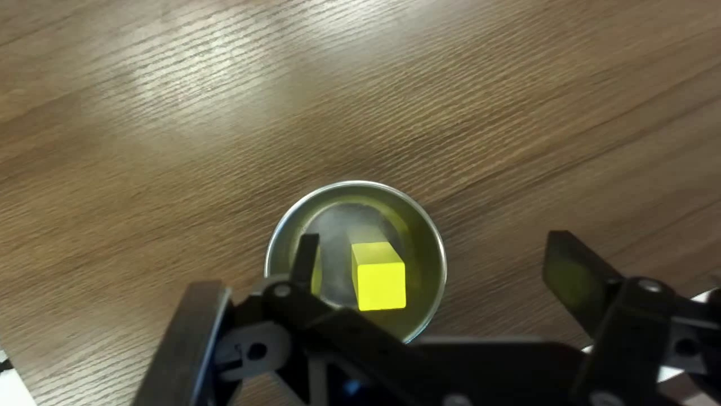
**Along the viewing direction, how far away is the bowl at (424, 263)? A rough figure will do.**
Somewhere near 0.30 metres.

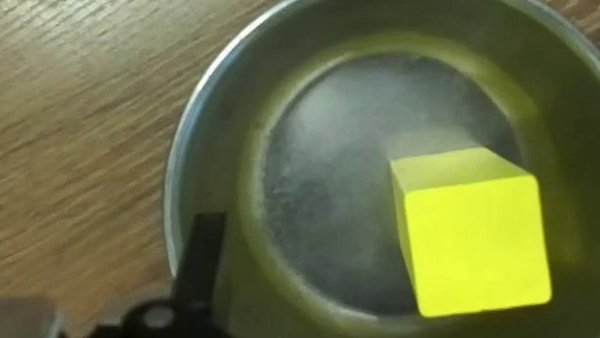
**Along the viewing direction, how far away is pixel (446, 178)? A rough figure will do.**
Somewhere near 0.18 metres.

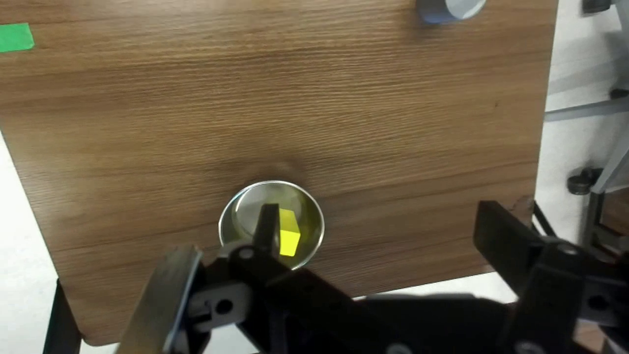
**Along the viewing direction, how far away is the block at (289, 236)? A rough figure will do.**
Somewhere near 0.40 metres.

